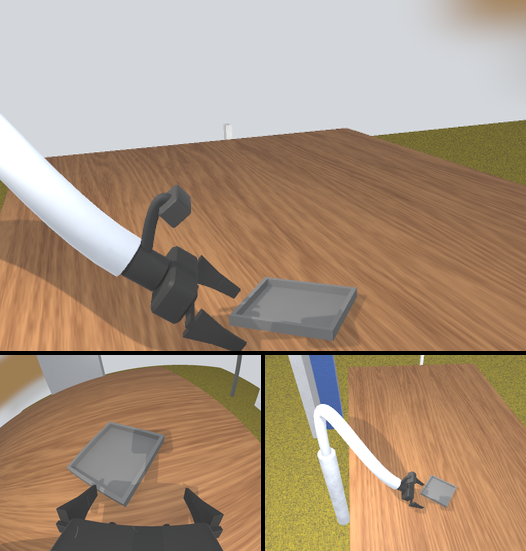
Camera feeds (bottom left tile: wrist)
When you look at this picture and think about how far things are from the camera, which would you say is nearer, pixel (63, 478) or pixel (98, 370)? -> pixel (63, 478)
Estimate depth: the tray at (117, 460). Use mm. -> 200
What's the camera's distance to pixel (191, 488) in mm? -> 149
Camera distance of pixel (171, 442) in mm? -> 208
